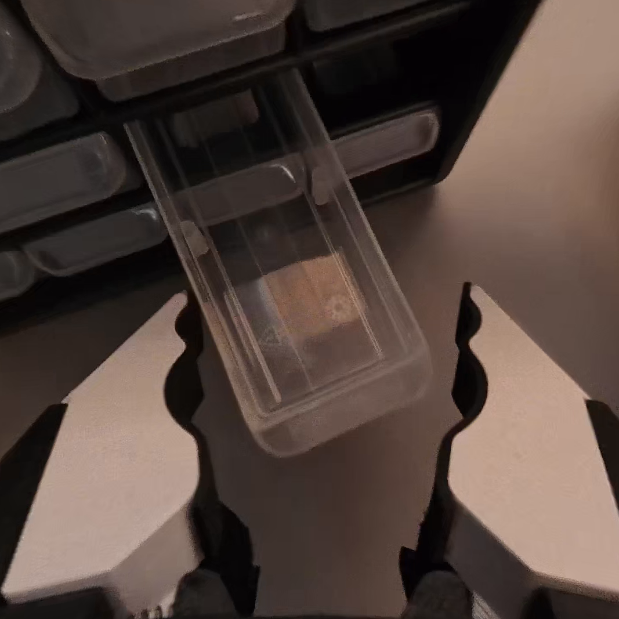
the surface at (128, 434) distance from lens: 3.3 in
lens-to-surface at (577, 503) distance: 2.6 in
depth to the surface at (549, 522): 2.5 in
